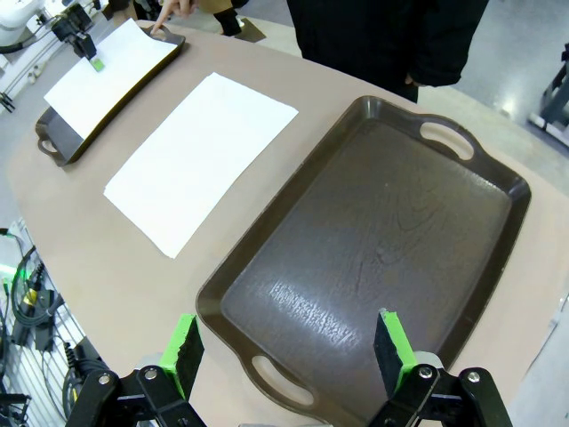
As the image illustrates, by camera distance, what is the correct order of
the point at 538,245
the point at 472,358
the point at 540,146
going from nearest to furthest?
1. the point at 472,358
2. the point at 538,245
3. the point at 540,146

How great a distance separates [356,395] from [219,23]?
2419mm

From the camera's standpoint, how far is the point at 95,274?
446 millimetres

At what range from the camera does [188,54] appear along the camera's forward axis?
2.006 feet

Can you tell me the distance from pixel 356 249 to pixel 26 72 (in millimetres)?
3591

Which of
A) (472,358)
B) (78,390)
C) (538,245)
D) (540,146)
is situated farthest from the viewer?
(540,146)

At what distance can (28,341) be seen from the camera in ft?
1.905

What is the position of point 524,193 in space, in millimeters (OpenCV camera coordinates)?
(317, -37, 344)

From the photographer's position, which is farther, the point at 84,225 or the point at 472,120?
the point at 472,120

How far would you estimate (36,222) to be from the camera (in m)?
0.522

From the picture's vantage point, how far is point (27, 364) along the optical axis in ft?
1.825

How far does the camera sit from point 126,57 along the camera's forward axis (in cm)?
66.7

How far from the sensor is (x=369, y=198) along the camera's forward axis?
401mm

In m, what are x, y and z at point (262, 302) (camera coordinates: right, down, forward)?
(-0.028, 0.097, 0.376)

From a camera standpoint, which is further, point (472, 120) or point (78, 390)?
point (472, 120)

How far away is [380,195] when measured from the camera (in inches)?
15.77

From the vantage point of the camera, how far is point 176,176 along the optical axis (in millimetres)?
483

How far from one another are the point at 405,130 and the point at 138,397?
0.450 m

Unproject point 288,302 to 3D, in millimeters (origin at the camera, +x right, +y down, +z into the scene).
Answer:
(3, 95, 371)

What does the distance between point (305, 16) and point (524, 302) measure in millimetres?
650

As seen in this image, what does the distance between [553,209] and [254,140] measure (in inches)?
18.30

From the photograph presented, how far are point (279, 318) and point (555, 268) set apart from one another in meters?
0.375
